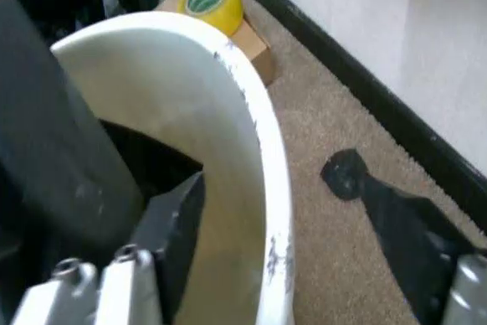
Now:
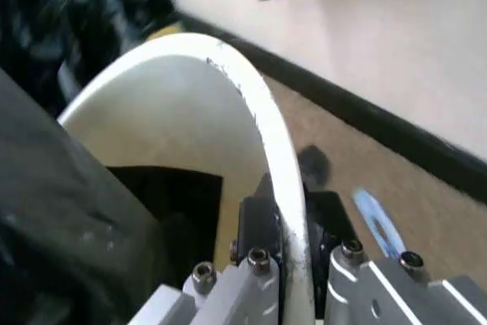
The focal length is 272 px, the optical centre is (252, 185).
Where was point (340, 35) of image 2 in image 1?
[418, 44]
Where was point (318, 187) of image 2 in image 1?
[352, 195]
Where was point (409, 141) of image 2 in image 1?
[464, 184]
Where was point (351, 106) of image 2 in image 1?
[407, 125]
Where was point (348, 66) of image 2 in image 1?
[416, 81]
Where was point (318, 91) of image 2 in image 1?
[372, 96]
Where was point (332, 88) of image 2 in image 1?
[390, 98]
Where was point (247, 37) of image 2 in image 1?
[306, 11]
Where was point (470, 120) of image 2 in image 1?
out of view
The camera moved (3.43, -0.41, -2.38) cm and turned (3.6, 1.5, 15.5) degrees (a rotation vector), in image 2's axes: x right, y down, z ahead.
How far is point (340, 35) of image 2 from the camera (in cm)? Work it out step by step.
In image 1: (418, 44)
Lens distortion: small, but non-square pixels can throw off triangulation
Depth by eye: about 35.1 cm
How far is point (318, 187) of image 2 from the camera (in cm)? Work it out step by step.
In image 1: (352, 195)
Lens distortion: small
Without the rotation = (352, 195) rotated by (-3.6, -1.5, -15.5) degrees = (346, 186)
Disparity in x = 346 - 318 = 28 px
Pixels from centre = 346 - 252 = 94 px
Depth = (focal length * move right - pixels from centre * move ahead) / disparity = (272 * 3.43 - 94 * (-2.38)) / 28 = (932.96 - (-223.72)) / 28 = 1156.68 / 28 = 41.3 cm
